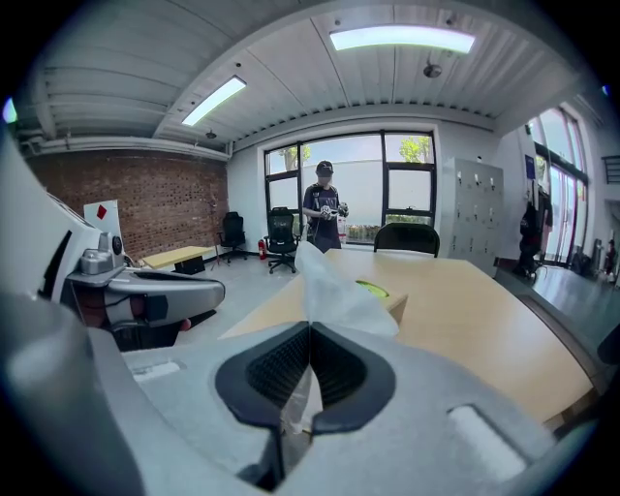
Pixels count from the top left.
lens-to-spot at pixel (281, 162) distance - 2.71 m
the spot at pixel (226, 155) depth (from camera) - 2.48 m
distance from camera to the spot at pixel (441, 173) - 1.58 m
